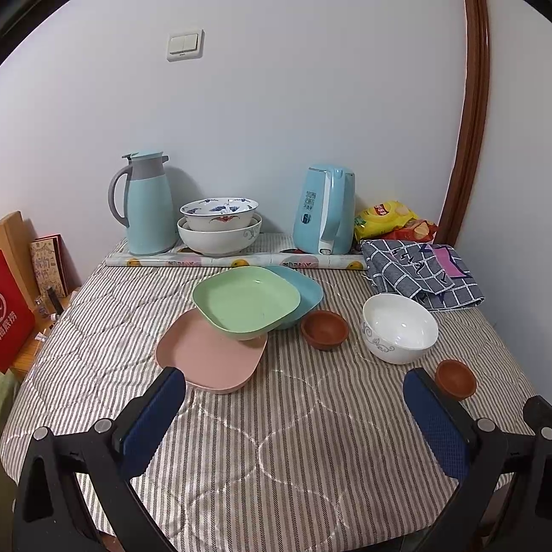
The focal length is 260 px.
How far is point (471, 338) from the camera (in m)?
0.423
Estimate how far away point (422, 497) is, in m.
0.201
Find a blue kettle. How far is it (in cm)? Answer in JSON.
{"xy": [326, 209], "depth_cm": 52.7}
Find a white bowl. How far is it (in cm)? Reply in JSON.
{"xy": [399, 328], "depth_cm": 39.9}
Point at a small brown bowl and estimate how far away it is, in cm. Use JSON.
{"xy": [324, 329], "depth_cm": 39.8}
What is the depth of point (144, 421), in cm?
6.9
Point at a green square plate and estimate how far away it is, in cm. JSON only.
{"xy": [247, 302], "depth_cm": 39.8}
